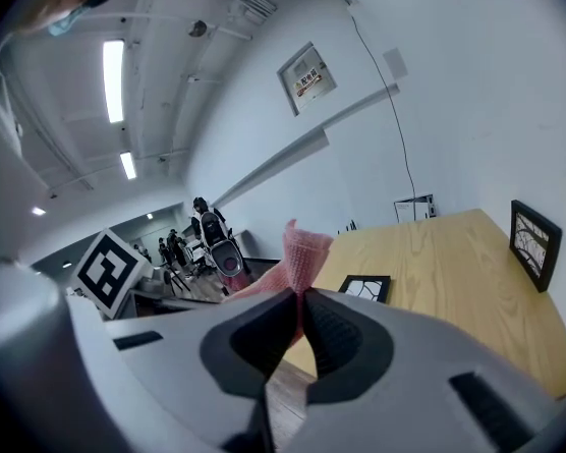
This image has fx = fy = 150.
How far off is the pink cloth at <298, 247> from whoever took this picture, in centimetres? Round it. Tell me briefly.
The depth of the pink cloth at <298, 247> is 11 cm.
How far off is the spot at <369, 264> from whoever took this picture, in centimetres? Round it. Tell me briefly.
The depth of the spot at <369, 264> is 40 cm.
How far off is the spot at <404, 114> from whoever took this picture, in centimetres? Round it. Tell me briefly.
The depth of the spot at <404, 114> is 66 cm.
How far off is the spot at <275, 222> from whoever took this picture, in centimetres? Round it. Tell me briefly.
The depth of the spot at <275, 222> is 217 cm.
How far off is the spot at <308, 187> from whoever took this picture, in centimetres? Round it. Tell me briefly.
The depth of the spot at <308, 187> is 155 cm.
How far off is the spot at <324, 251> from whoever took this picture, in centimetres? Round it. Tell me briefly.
The depth of the spot at <324, 251> is 11 cm.
